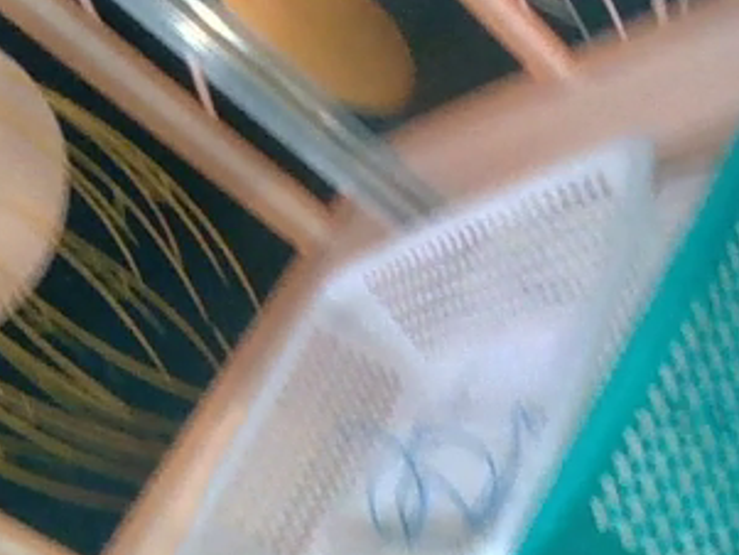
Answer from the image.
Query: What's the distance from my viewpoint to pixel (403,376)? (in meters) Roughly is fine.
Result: 0.75 meters
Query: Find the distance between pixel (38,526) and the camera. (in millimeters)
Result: 732 millimeters
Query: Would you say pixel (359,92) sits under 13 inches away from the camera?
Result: no
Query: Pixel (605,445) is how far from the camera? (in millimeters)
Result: 373 millimeters
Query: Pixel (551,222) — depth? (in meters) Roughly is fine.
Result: 0.58 meters
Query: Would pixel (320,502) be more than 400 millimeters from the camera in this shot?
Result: yes
